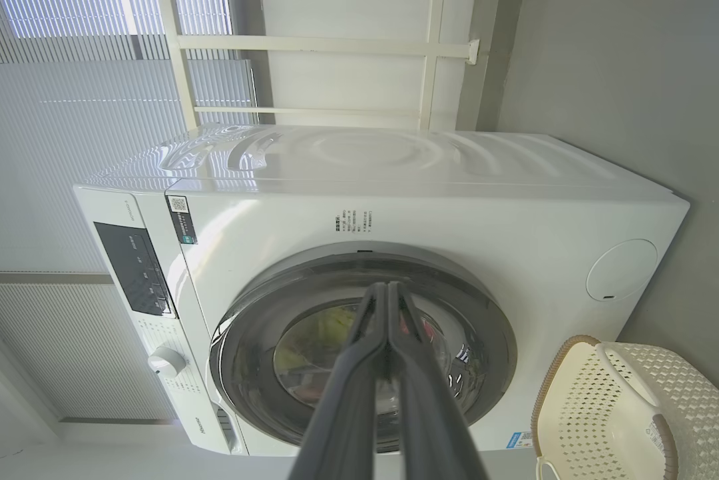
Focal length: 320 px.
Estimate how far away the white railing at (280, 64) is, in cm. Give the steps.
Physical size ≈ 76.3 cm
Opposite edges: (172, 64), (436, 64)
Size in pixels = 436 − 172 = 264 px
Depth = focal length × physical size ÷ size in pixels = 320 × 76.3 ÷ 264 = 92.5 cm
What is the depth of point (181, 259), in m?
0.415
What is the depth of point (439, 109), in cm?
107.8
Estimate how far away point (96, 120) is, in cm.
108.6
